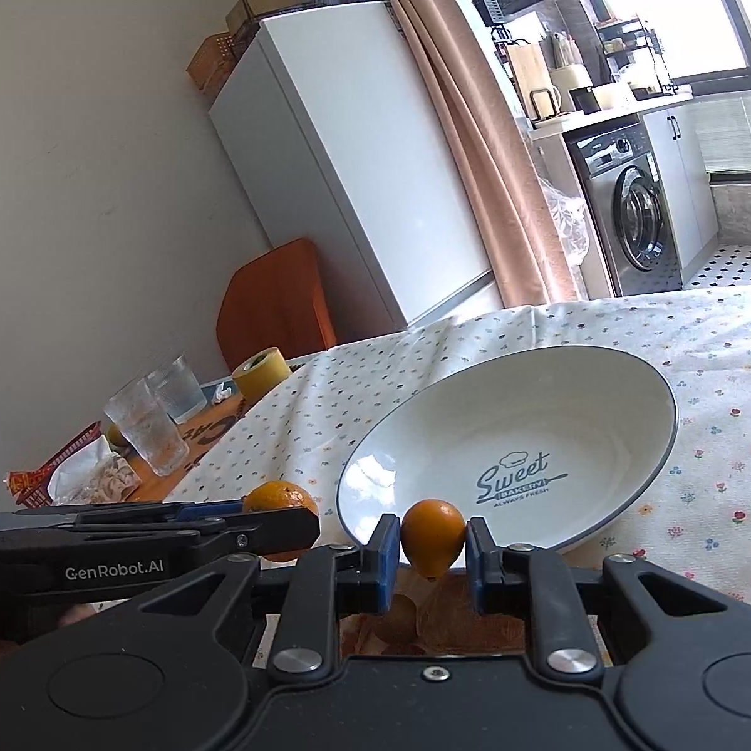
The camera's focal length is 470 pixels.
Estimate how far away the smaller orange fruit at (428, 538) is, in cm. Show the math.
Physical span ≈ 2.0 cm
Edge pixels: (408, 559), (457, 510)
Apparent span = √((457 - 408)² + (559 - 510)²) = 69 px
Distance = focal length × physical span / apparent span = 470 × 2.0 / 69 = 13.6 cm
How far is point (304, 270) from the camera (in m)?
1.14
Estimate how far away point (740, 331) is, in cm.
31.9
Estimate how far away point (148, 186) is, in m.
1.10
